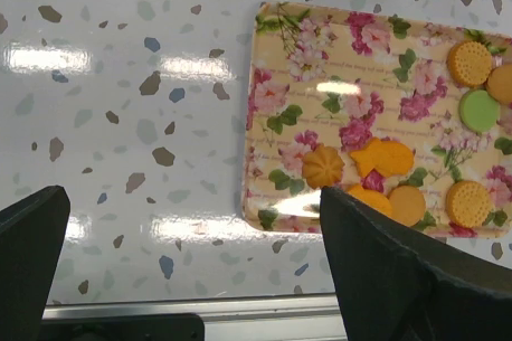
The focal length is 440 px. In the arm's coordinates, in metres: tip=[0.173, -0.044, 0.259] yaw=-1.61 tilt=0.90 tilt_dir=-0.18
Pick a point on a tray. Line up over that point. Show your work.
Tray: at (341, 78)
Spot straight below the gripper: (155, 161)
Gap right in the picture ≈ 0.180 m
Gap up in the picture ≈ 0.080 m
Picture right, in the arm's axes = (cos(yaw), sin(yaw)) = (cos(-1.61), sin(-1.61)) = (-0.039, -0.999)
Picture up, in the arm's axes = (-sin(yaw), cos(yaw)) = (0.999, -0.039)
Move = gap right · picture right + gap up · picture up = 0.180 · (-0.039, -0.999) + 0.080 · (0.999, -0.039) = (0.073, -0.183) m
New position = tip + move = (0.173, -0.044) + (0.073, -0.183) = (0.246, -0.227) m
Length of the move = √(0.073² + (-0.183)²) = 0.197 m
Lined up before the move (within 0.02 m)? 0.197 ≥ 0.02, so no
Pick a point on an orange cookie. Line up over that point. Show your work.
Orange cookie: at (468, 57)
Spot straight below the gripper: (155, 161)
Gap right in the picture ≈ 0.318 m
Gap up in the picture ≈ 0.106 m
Picture right, in the arm's axes = (cos(yaw), sin(yaw)) = (cos(-1.61), sin(-1.61)) = (-0.039, -0.999)
Picture up, in the arm's axes = (-sin(yaw), cos(yaw)) = (0.999, -0.039)
Move = gap right · picture right + gap up · picture up = 0.318 · (-0.039, -0.999) + 0.106 · (0.999, -0.039) = (0.093, -0.322) m
New position = tip + move = (0.173, -0.044) + (0.093, -0.322) = (0.266, -0.366) m
Length of the move = √(0.093² + (-0.322)²) = 0.335 m
Lined up before the move (within 0.02 m)? 0.335 ≥ 0.02, so no
